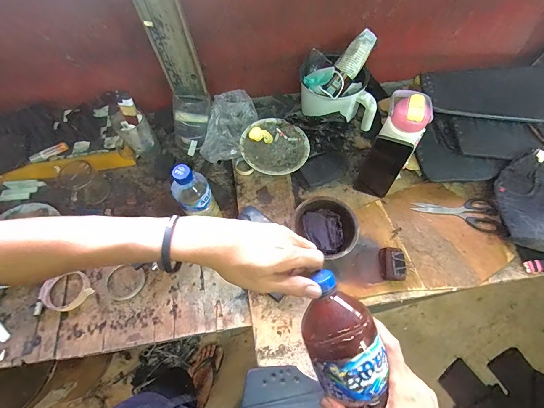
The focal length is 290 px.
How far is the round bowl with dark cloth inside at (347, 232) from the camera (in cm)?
64.8
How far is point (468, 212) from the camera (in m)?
0.68
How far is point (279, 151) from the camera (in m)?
0.73
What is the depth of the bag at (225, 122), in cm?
72.5
